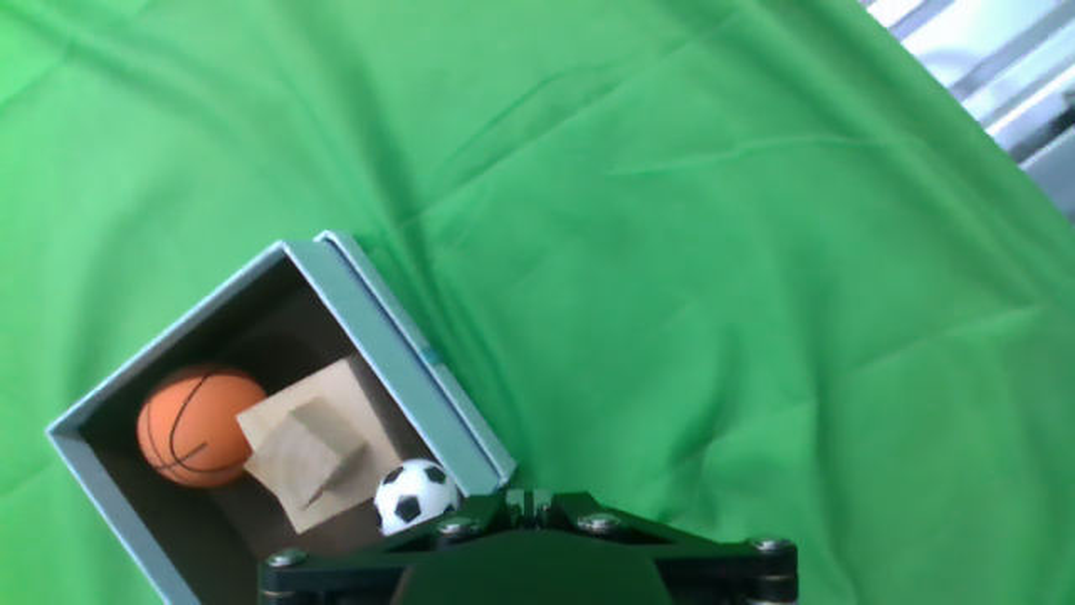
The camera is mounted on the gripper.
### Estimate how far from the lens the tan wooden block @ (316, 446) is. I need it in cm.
31.0 cm

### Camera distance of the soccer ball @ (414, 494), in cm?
30.7 cm

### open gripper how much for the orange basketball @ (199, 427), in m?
0.050 m

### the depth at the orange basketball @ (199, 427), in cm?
34.9 cm

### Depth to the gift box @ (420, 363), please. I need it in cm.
37.6 cm

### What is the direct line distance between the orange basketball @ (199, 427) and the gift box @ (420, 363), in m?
0.104 m

